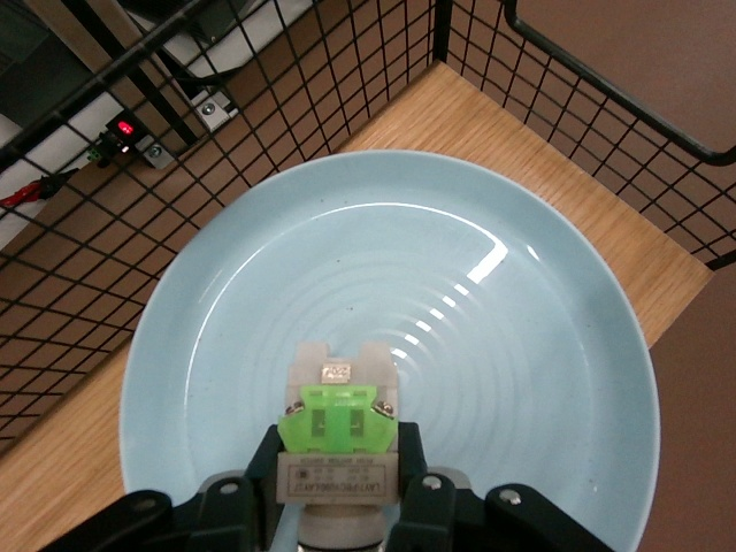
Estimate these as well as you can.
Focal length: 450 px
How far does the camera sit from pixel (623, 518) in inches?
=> about 5.5 inches
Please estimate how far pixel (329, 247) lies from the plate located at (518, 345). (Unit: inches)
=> about 3.3 inches
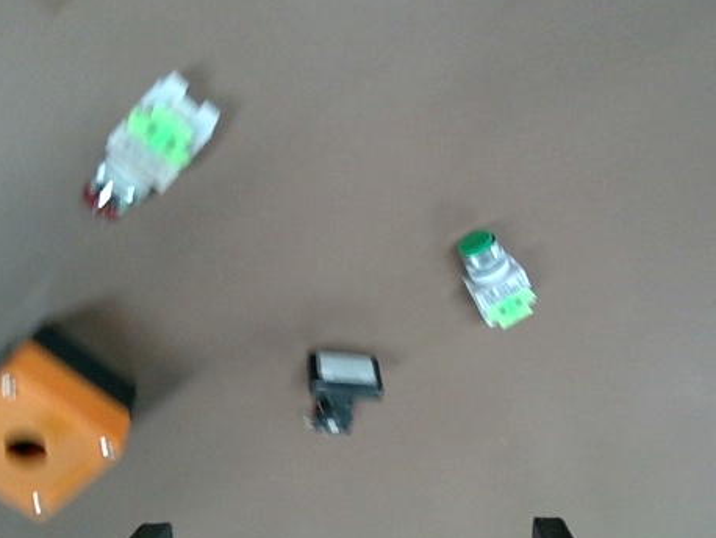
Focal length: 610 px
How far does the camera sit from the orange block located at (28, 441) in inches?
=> about 14.1 inches
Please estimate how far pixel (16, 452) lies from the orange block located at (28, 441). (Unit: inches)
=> about 0.3 inches
